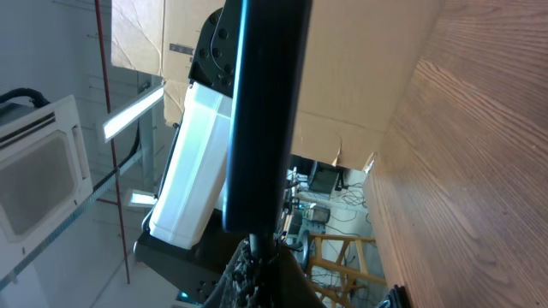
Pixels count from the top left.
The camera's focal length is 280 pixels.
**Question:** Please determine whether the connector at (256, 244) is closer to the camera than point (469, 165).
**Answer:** Yes.

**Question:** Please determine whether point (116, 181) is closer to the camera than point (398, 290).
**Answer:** No.

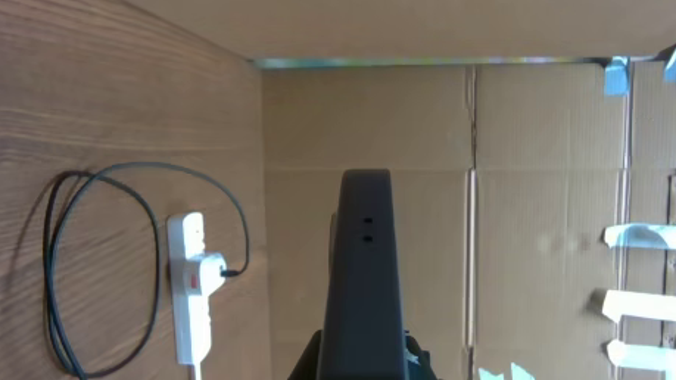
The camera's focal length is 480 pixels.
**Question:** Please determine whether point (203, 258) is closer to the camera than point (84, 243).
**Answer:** No.

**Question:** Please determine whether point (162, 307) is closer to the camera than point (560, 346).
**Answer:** Yes.

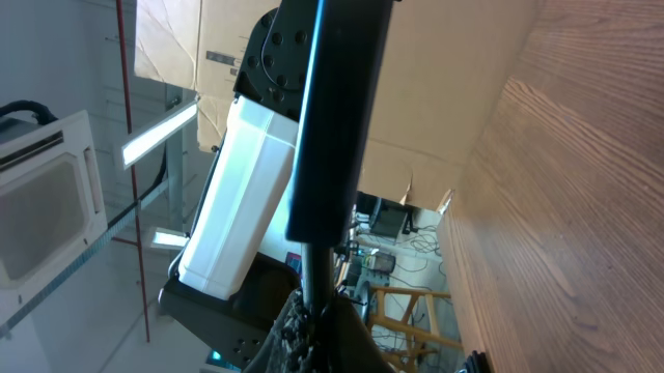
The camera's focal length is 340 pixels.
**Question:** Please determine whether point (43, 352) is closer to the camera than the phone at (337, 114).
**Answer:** No.

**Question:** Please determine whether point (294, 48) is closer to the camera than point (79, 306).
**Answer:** Yes.

